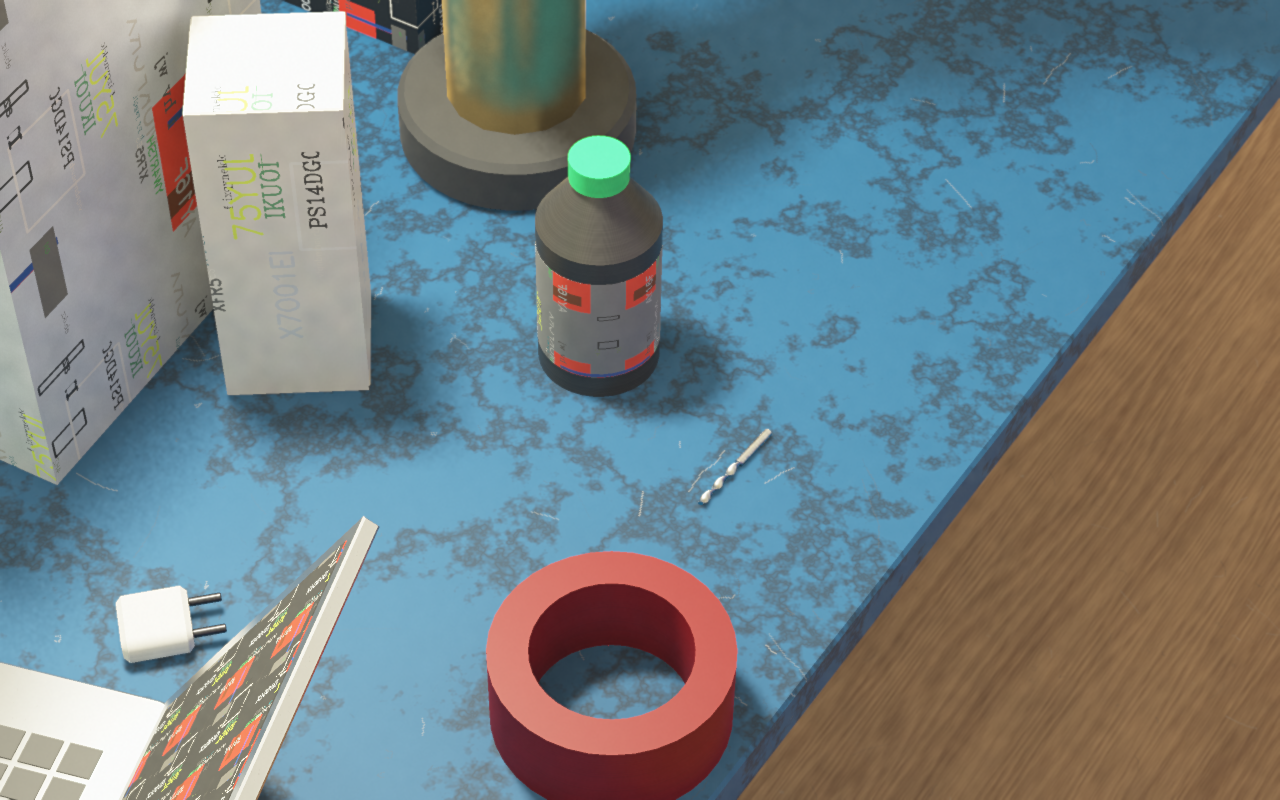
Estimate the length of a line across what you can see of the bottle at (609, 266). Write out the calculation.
Physical span ≈ 6.2 cm
Opposite edges: (536, 266), (661, 266)
Apparent span = 661 - 536 = 125 px
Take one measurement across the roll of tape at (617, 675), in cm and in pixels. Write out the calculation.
Physical span ≈ 11.1 cm
Opposite edges: (487, 675), (735, 675)
Apparent span = 735 - 487 = 248 px
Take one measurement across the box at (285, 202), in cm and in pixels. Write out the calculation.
Physical span ≈ 7.8 cm
Opposite edges: (198, 211), (361, 195)
Apparent span = √((361 - 198)² + (211 - 195)²) = 164 px
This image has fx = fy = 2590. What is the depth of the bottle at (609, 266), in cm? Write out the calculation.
Depth = focal length × physical span / apparent span = 2590 × 6.2 / 125 = 128.5 cm
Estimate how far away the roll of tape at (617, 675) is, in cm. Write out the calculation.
Depth = focal length × physical span / apparent span = 2590 × 11.1 / 248 = 115.9 cm
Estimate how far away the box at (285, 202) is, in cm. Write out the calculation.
Depth = focal length × physical span / apparent span = 2590 × 7.8 / 164 = 123.2 cm
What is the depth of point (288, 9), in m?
1.542
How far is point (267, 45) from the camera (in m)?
1.224
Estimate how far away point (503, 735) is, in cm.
117.2
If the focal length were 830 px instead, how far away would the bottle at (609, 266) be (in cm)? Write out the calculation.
Depth = focal length × physical span / apparent span = 830 × 6.2 / 125 = 41.2 cm
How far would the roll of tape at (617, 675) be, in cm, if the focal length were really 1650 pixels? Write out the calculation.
Depth = focal length × physical span / apparent span = 1650 × 11.1 / 248 = 73.9 cm
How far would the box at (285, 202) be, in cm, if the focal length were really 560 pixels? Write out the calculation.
Depth = focal length × physical span / apparent span = 560 × 7.8 / 164 = 26.6 cm
